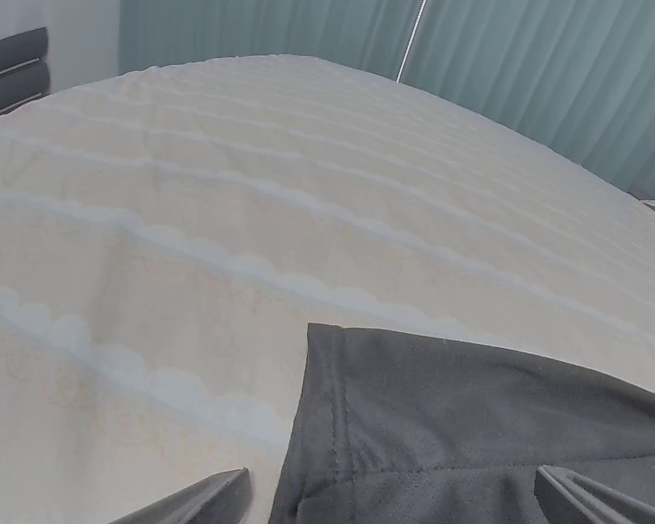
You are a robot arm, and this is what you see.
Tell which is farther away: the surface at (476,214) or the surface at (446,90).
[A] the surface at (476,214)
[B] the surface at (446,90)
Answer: B
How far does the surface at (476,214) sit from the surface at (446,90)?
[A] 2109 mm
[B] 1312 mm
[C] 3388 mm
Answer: B
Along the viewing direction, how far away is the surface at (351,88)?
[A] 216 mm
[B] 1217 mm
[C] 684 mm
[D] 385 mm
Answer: C
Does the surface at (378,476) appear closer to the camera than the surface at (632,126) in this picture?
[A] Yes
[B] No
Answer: A
